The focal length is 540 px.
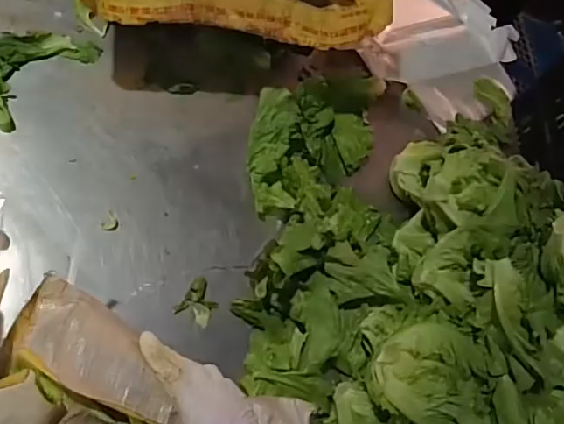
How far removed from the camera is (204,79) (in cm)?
81.6

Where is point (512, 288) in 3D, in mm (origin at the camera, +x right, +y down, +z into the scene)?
(297, 84, 628)

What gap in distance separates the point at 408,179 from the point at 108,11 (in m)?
0.493

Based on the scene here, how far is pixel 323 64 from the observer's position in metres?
0.901

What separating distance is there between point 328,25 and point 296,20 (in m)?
0.055

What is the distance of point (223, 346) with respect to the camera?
0.663 metres

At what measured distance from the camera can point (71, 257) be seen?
0.630 meters

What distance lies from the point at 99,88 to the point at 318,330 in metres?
0.457

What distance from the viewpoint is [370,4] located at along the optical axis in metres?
0.768

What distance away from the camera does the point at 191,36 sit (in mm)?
804

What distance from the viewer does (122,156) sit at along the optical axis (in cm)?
71.6

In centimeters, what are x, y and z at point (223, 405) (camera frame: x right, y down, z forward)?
(-4.5, 16.7, 44.9)

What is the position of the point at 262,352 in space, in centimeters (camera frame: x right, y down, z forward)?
(-2.0, 17.7, 67.6)

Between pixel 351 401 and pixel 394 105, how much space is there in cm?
54.8

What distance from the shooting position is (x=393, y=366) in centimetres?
60.4

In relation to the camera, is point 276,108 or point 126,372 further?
point 276,108

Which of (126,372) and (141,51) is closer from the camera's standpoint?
(126,372)

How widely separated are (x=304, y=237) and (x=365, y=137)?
0.891ft

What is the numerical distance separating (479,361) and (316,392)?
214 mm

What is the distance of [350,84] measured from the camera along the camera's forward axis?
0.906m
